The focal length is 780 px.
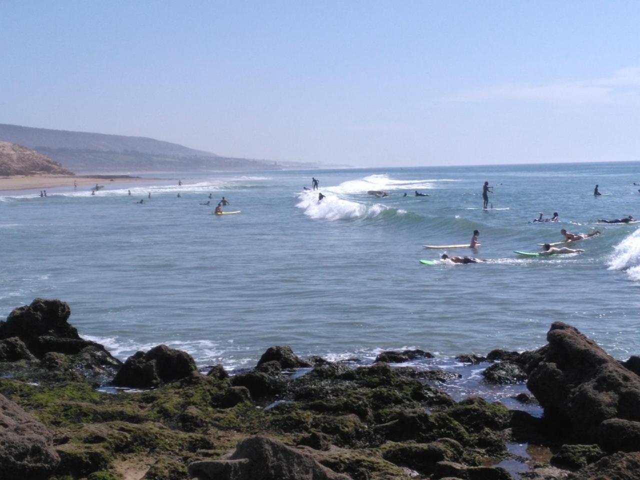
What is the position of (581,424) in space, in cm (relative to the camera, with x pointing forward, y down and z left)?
(756, 179, -254)

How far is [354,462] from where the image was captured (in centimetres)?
637

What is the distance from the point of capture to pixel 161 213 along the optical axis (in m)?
44.6

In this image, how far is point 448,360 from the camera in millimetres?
11219

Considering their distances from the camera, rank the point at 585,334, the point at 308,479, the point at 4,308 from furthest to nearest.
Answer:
the point at 4,308 → the point at 585,334 → the point at 308,479

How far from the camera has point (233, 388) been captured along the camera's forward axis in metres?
8.98

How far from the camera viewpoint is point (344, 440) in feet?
24.8

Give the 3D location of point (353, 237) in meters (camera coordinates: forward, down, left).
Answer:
(30.03, -0.09, -1.30)

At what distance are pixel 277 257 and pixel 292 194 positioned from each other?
46098 millimetres

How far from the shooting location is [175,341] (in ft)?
41.3

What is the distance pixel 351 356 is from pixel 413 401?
2.81 metres

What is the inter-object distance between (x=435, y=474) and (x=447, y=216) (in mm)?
32898

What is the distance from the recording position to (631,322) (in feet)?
43.9

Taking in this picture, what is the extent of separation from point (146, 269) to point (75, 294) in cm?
385

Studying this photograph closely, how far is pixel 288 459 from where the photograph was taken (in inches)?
213

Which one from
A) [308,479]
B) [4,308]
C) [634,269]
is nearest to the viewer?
[308,479]

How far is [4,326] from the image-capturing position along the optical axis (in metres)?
11.8

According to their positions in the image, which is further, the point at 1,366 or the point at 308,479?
the point at 1,366

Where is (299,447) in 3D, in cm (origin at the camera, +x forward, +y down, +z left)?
(640, 171, 17)

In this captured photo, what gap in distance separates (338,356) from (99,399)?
3.78 metres

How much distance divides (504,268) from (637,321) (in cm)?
745

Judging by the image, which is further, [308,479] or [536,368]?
[536,368]

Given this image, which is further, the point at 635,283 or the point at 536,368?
the point at 635,283
